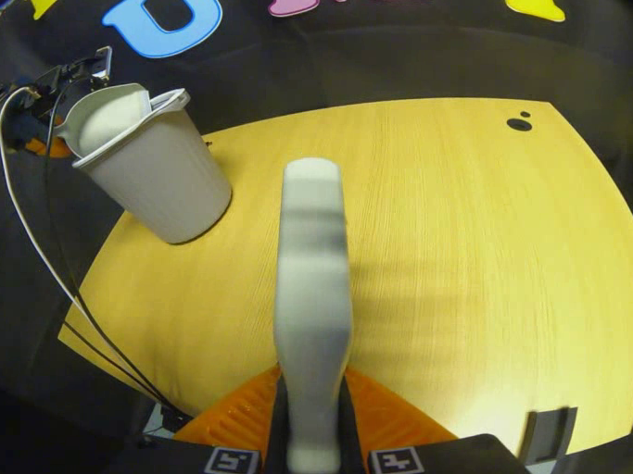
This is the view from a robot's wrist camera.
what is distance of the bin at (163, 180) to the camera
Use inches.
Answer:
Approximately 15.6 in.
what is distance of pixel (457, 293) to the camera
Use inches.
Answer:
Approximately 12.2 in.
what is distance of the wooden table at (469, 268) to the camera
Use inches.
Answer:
Approximately 12.8 in.
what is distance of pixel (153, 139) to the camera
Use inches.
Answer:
Approximately 13.7 in.
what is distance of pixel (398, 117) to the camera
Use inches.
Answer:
Approximately 23.6 in.
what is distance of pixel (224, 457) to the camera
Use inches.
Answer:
Approximately 2.4 in.
